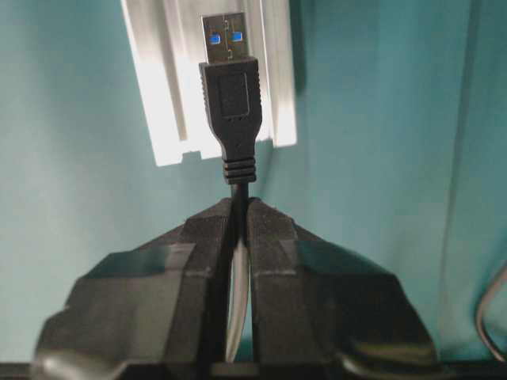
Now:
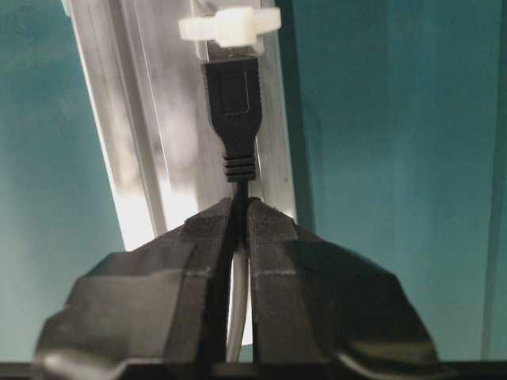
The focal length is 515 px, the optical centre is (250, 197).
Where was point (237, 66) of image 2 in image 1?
moved
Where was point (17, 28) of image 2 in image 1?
out of view
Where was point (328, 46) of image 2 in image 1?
out of view
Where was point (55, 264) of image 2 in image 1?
[53, 92]
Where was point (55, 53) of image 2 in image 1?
out of view
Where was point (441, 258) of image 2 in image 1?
[410, 95]
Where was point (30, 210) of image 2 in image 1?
[27, 35]
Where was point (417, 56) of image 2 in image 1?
out of view
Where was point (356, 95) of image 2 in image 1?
out of view
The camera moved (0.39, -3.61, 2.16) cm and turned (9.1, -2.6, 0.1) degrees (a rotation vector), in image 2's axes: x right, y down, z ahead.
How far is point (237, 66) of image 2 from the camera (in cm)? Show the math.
In image 1: it moved, so can't triangulate
Depth: about 15.0 cm
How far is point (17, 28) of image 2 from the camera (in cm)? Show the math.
In image 1: out of view, so can't triangulate
Depth: about 17.1 cm
